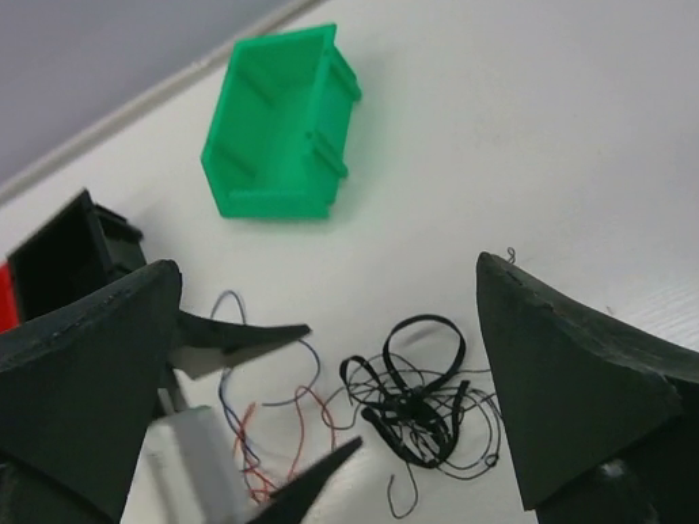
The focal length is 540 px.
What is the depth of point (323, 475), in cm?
27.7
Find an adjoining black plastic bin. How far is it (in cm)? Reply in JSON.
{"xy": [80, 251], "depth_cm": 61.3}
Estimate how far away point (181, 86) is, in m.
0.710
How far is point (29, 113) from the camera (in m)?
0.705
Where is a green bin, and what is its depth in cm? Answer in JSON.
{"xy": [274, 164], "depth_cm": 56.8}
